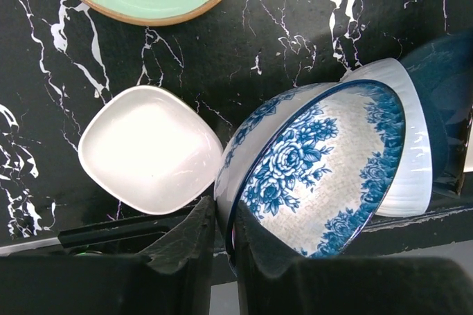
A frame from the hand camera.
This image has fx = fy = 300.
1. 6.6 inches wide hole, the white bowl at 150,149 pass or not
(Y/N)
Y
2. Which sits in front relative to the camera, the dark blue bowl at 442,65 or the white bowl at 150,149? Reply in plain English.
The dark blue bowl is the nearer one.
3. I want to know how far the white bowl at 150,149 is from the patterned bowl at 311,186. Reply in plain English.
Approximately 6.0 inches.
